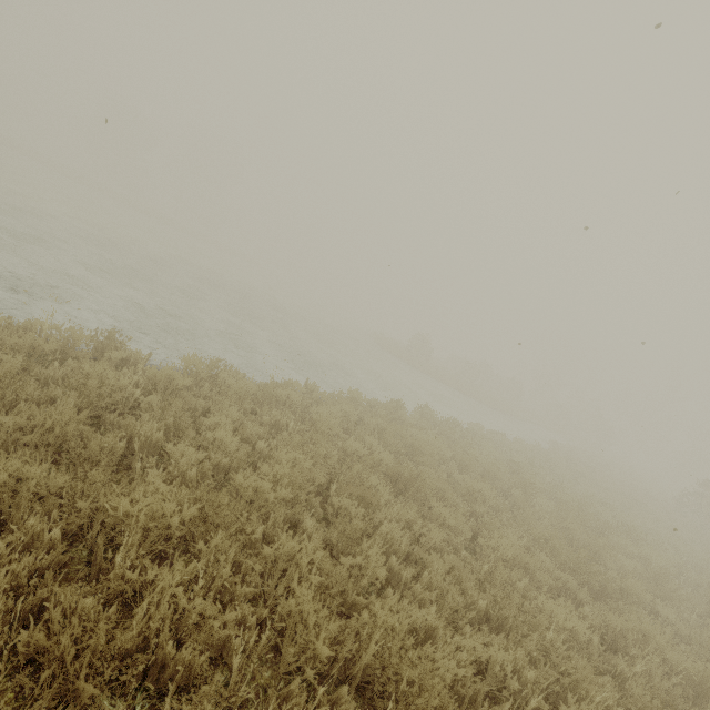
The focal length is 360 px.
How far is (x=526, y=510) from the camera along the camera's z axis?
25.8 feet

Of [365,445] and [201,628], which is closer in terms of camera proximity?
[201,628]

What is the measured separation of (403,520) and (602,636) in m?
3.43

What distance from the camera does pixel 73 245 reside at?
43.6ft

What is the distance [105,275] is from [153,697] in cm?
1252

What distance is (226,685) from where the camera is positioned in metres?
2.61

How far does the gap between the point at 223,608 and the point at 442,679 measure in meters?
2.05

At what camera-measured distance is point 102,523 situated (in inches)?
131

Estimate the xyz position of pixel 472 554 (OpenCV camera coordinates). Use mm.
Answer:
(1985, 3377, 6020)

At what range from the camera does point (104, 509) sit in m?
3.03

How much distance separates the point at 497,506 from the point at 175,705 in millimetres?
6911

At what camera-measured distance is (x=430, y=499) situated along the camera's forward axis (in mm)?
6242

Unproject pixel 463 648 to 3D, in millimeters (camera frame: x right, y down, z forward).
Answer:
(1107, 3003, 3633)

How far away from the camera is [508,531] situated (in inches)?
254

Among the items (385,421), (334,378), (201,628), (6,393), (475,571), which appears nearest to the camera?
(201,628)

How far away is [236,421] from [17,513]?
10.4 feet

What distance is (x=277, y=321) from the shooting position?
62.7ft

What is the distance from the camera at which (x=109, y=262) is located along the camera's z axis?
13508mm

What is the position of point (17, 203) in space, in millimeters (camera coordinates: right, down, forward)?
(-14719, -6598, 15469)

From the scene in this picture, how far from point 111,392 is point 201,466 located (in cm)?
182

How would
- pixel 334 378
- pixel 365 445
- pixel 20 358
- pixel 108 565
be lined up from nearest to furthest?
pixel 108 565 < pixel 20 358 < pixel 365 445 < pixel 334 378
